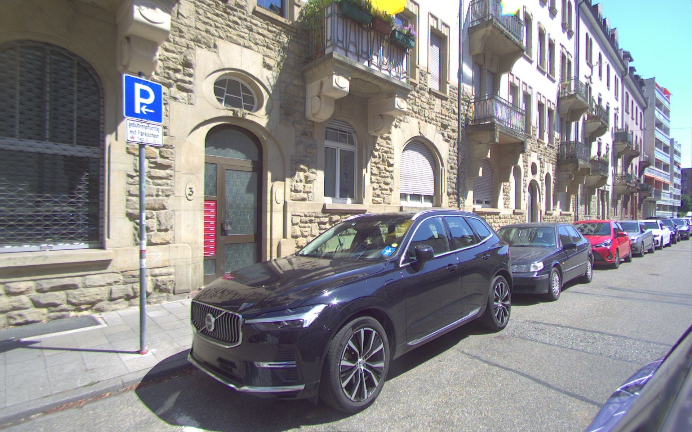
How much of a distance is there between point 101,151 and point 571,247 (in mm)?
8683

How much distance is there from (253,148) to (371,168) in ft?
10.7

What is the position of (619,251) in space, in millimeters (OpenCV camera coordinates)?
(8347, 1142, 10730)

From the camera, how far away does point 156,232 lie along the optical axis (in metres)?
5.77

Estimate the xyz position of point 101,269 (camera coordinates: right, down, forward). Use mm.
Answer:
(-3515, 814, 5240)

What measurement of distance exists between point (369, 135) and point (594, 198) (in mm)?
24488

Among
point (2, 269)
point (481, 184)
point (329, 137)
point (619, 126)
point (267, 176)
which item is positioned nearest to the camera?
point (2, 269)

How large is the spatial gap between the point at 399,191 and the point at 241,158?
481cm

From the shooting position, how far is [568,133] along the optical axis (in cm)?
2146

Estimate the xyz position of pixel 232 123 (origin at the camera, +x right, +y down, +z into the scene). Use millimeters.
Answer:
(-2115, -1653, 6961)

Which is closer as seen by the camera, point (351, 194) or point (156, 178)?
point (156, 178)

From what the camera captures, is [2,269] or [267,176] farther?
[267,176]

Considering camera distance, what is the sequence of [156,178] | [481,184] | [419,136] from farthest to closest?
[481,184]
[419,136]
[156,178]

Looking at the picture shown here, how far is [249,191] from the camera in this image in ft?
23.8

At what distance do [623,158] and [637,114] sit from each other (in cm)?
1012

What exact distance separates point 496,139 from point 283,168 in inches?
328

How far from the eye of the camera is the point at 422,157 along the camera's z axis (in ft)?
37.3

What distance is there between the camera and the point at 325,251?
14.5 ft

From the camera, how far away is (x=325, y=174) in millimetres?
9132

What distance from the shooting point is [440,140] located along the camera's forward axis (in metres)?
11.7

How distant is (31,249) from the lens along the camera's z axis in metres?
4.91

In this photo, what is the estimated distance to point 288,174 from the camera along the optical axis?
7574 mm
